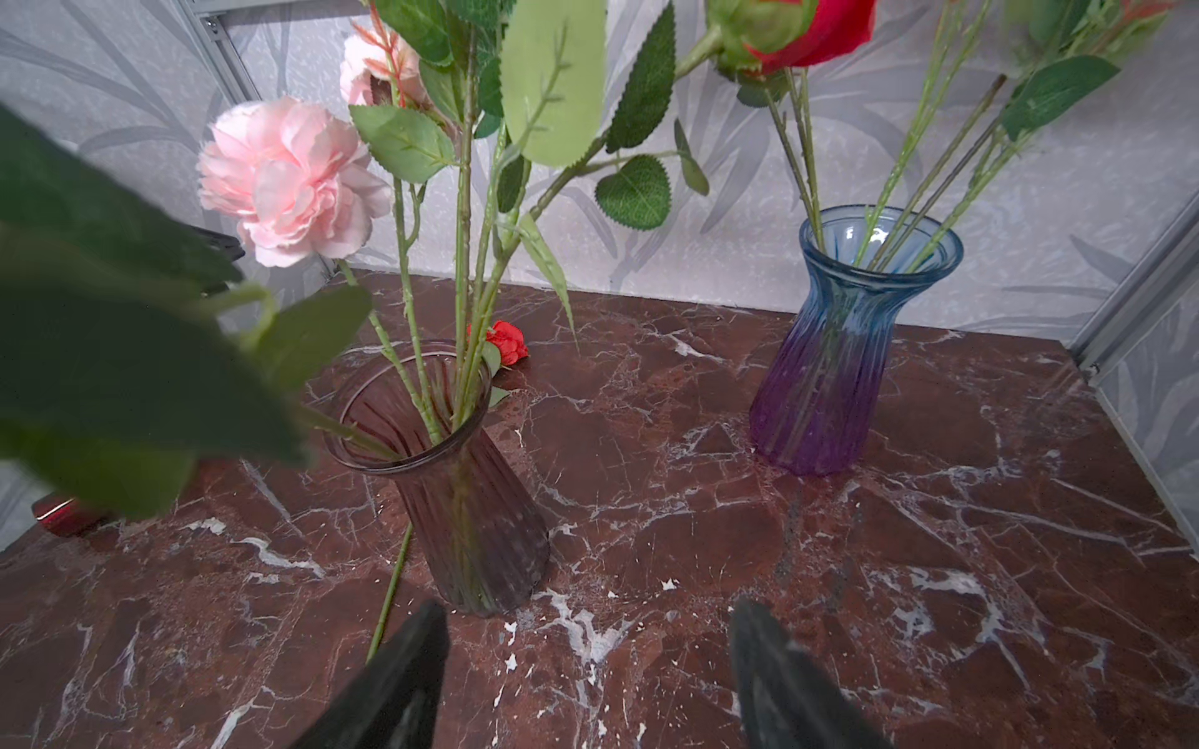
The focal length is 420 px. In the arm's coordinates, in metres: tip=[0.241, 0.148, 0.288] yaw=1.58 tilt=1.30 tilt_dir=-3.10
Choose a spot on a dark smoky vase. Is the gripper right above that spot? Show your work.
Dark smoky vase: at (454, 479)
Where the gripper would land: below the image
Error right in the image ≈ -0.091 m
Error up in the image ≈ 0.117 m
Image right, in the arm's axes = (cos(yaw), sin(yaw)) = (cos(1.58), sin(1.58)) = (-0.009, 1.000)
Image up, in the arm's axes = (-sin(yaw), cos(yaw)) = (-1.000, -0.009)
Move = error right × image right + error up × image up = -0.091 × (-0.009, 1.000) + 0.117 × (-1.000, -0.009) = (-0.116, -0.092) m
Target = tip + move = (0.241, 0.148) + (-0.116, -0.092) = (0.125, 0.056) m
Length of the move = √((-0.116)² + (-0.092)²) = 0.148 m
Lined up (within 0.02 m)? 0.148 ≥ 0.02, so no
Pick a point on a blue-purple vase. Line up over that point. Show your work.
Blue-purple vase: at (837, 362)
Where the gripper would land: below the image
Error right in the image ≈ 0.194 m
Error up in the image ≈ 0.223 m
Image right, in the arm's axes = (cos(yaw), sin(yaw)) = (cos(1.58), sin(1.58)) = (-0.009, 1.000)
Image up, in the arm's axes = (-sin(yaw), cos(yaw)) = (-1.000, -0.009)
Move = error right × image right + error up × image up = 0.194 × (-0.009, 1.000) + 0.223 × (-1.000, -0.009) = (-0.225, 0.192) m
Target = tip + move = (0.241, 0.148) + (-0.225, 0.192) = (0.016, 0.340) m
Length of the move = √((-0.225)² + 0.192²) = 0.296 m
Lined up already (within 0.02 m)? 0.296 ≥ 0.02, so no
